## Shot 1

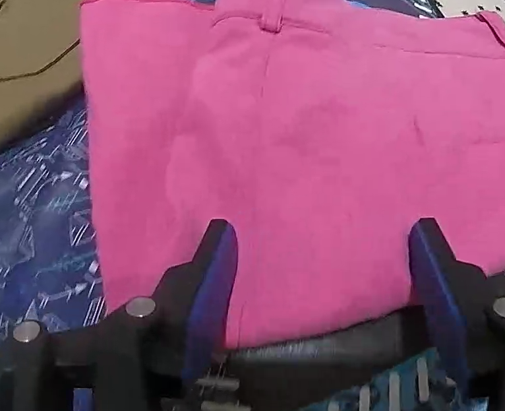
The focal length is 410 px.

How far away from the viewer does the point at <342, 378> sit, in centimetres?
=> Maybe 11.4 cm.
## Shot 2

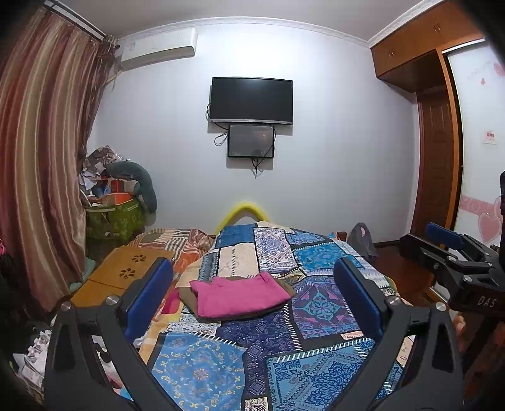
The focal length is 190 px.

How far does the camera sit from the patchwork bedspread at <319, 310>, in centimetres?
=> 47.4 cm, roughly.
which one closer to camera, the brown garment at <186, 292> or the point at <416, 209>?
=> The brown garment at <186, 292> is closest.
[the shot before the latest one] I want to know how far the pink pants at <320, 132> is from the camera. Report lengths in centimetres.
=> Around 14.3 cm.
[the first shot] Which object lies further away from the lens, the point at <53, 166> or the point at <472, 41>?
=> The point at <472, 41> is deeper.
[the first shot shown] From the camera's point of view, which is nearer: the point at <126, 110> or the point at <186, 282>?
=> Should be the point at <186, 282>.
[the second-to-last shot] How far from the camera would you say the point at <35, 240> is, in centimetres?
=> 15.6 cm.
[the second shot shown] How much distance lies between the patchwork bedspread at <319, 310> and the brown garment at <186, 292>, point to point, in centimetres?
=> They're about 41.3 cm apart.
